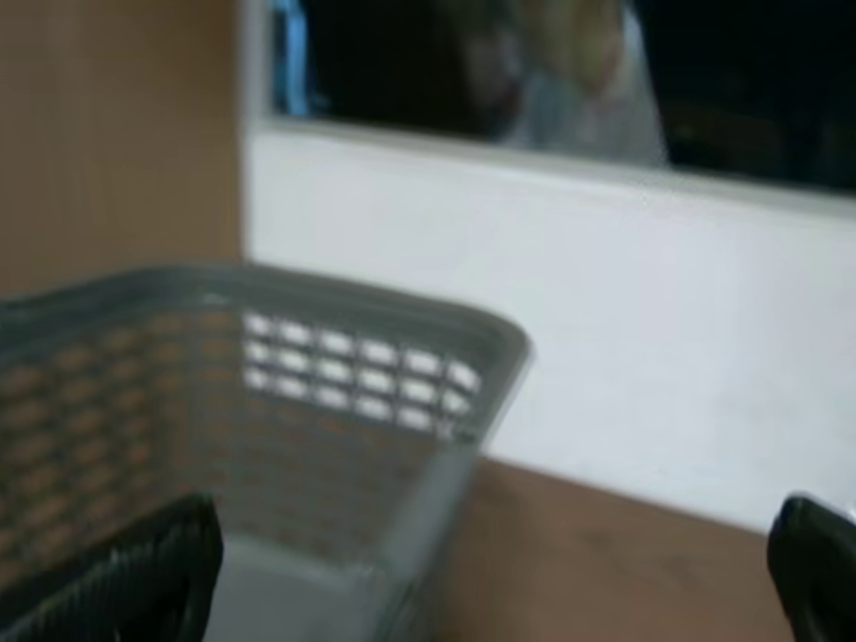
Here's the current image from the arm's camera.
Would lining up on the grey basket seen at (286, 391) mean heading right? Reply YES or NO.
NO
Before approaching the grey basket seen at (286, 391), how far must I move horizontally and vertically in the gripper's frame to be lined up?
left by 162 mm, down by 179 mm
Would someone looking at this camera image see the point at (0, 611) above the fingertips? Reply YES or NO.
NO
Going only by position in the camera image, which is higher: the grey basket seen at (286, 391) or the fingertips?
the grey basket seen at (286, 391)
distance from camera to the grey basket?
459 mm
